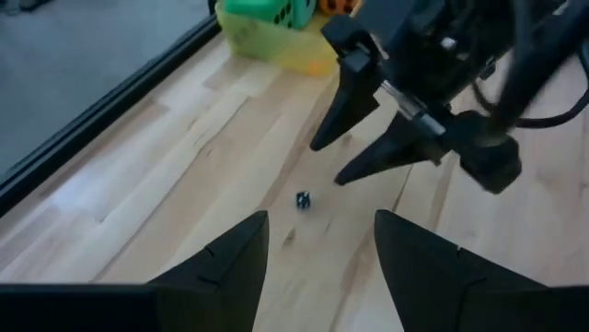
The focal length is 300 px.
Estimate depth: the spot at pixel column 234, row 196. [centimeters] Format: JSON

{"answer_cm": 32.2}

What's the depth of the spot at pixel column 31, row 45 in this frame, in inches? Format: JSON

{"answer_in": 76.3}

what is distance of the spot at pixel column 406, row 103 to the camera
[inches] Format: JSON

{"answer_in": 8.4}

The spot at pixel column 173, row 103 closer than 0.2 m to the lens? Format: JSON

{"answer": false}

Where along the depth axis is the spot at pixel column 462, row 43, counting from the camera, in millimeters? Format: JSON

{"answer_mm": 168}

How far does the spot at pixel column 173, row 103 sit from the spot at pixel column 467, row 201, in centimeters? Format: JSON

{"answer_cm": 37.9}

